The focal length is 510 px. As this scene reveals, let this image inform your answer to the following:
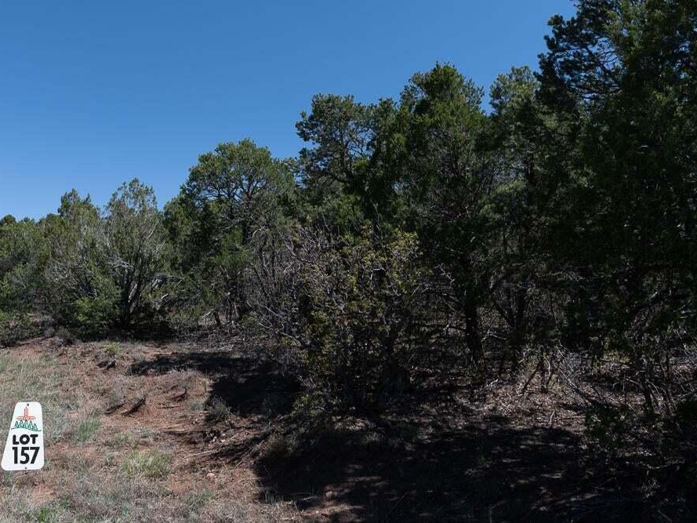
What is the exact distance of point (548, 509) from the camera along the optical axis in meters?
5.85

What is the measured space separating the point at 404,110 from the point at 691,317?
7773mm

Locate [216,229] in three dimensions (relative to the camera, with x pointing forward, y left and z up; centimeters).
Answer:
(1888, 491, 120)

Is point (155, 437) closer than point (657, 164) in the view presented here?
No

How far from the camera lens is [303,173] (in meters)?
19.8

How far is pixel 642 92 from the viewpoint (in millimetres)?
5943

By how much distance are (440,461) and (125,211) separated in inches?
679

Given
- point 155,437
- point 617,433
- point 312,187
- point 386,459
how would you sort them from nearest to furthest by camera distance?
point 617,433 → point 386,459 → point 155,437 → point 312,187

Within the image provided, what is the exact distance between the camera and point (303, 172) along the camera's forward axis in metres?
19.6

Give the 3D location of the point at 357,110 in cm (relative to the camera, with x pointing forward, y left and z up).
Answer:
(1789, -29, 529)

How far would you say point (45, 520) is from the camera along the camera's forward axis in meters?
5.52

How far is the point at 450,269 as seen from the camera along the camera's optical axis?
9505 mm

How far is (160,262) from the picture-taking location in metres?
20.6

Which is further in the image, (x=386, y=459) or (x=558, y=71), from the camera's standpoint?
(x=558, y=71)

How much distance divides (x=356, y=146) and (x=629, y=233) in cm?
1348

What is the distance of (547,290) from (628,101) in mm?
3331

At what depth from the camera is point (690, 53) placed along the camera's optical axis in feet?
19.2

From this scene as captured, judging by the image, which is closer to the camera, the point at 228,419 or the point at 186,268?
the point at 228,419

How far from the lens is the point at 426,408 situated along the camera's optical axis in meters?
9.67

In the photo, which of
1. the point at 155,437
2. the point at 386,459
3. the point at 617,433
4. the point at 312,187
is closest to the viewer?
the point at 617,433

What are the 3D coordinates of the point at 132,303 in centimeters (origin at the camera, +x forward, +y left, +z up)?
(2127, 913, -175)

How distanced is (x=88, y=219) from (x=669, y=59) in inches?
826

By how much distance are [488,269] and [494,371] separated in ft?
9.37
